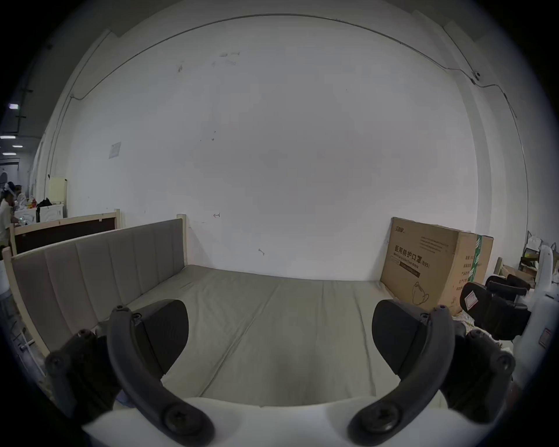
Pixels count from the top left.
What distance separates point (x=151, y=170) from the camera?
Approximately 106.6 centimeters.
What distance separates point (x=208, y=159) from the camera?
Approximately 104.1 centimeters.
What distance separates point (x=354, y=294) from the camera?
Approximately 88.8 centimeters.
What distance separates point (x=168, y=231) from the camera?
Approximately 89.6 centimeters.
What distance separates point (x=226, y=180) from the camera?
Approximately 105.7 centimeters.
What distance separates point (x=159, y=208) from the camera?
Approximately 110.4 centimeters.
